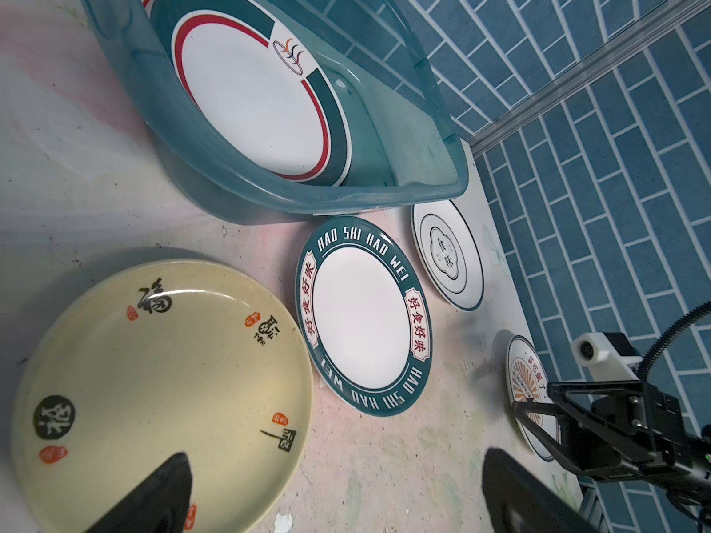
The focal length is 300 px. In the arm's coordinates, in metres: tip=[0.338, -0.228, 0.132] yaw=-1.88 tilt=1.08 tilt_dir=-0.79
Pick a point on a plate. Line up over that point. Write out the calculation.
Plate: at (170, 365)
Spot straight below the gripper: (205, 444)
Offset right in the picture ≈ -0.028 m
Offset up in the picture ≈ 0.039 m
Picture right, in the arm's axes = (cos(yaw), sin(yaw)) = (cos(-1.88), sin(-1.88)) = (-0.304, -0.953)
Picture up, in the arm's axes = (-sin(yaw), cos(yaw)) = (0.953, -0.304)
Move = offset right × picture right + offset up × picture up = -0.028 × (-0.304, -0.953) + 0.039 × (0.953, -0.304) = (0.046, 0.015) m
Goal = tip + move = (0.338, -0.228) + (0.046, 0.015) = (0.384, -0.213) m
Distance to move = √(0.046² + 0.015²) = 0.048 m
Lined up to begin with (within 0.02 m)? 0.048 ≥ 0.02, so no
